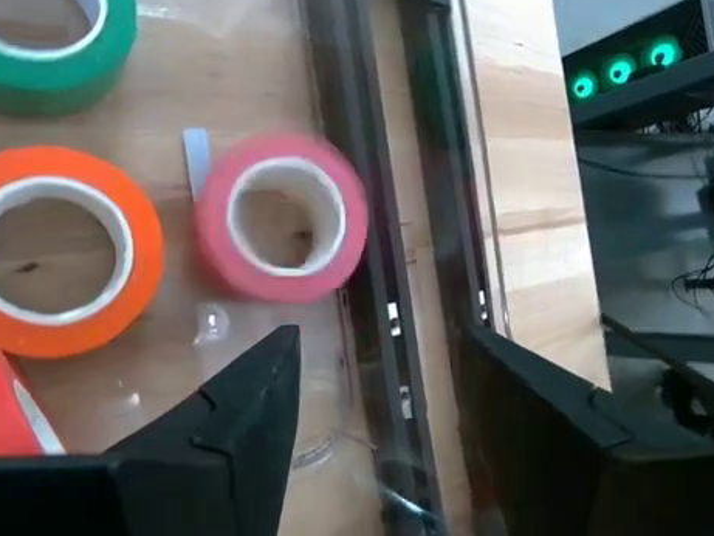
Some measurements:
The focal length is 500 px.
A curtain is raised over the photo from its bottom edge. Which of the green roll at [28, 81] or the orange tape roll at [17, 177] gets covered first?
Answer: the orange tape roll
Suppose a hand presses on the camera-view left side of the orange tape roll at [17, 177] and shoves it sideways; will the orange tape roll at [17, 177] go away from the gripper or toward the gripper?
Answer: toward the gripper
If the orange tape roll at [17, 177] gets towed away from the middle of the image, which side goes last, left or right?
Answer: right
